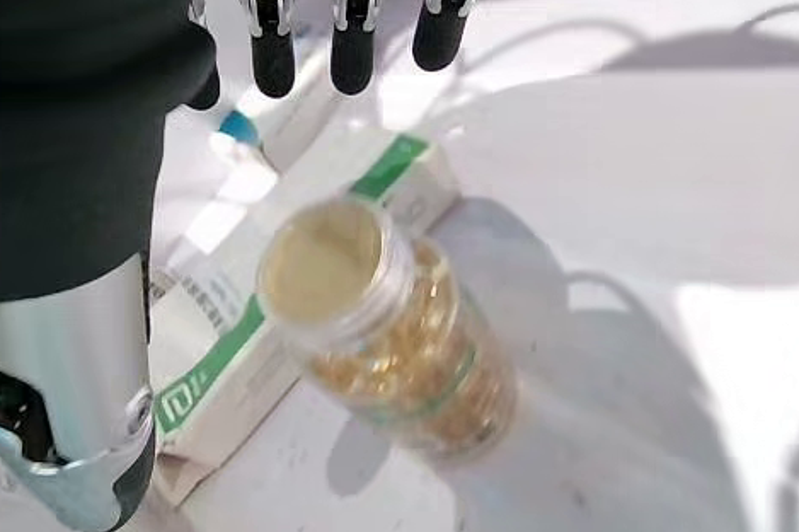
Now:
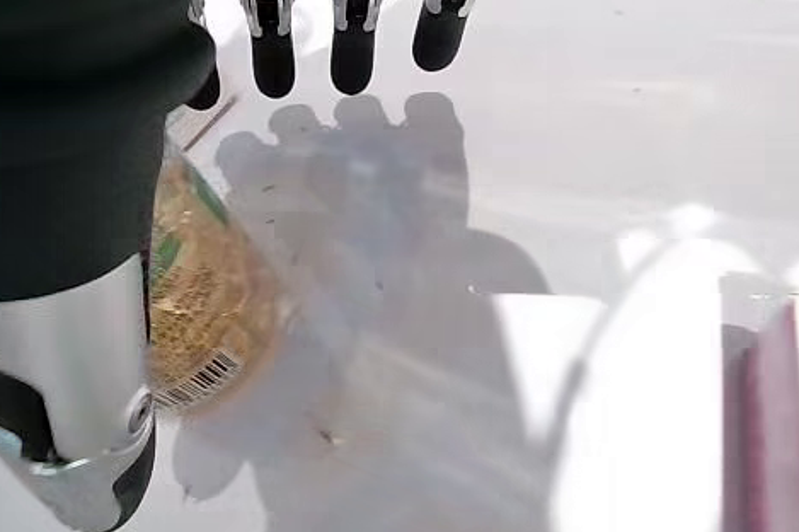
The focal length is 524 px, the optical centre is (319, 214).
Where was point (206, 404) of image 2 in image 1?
[471, 456]
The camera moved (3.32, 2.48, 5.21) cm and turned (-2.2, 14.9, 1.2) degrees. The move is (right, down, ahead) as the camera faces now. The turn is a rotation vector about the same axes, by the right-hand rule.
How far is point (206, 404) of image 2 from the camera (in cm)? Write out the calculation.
Match in image 1: (471, 456)
Lens distortion: small
With the camera's turn undone = (471, 456) rotated by (2.2, -14.9, -1.2) degrees = (334, 421)
Shift in x = 334 - 206 = 128 px
Pixels from centre = 334 - 319 = 15 px
Depth = (focal length × move right - pixels from centre × move ahead) / shift = (524 × 3.32 - 15 × 5.21) / 128 = (1739.68 - 78.15) / 128 = 1661.53 / 128 = 13.0 cm
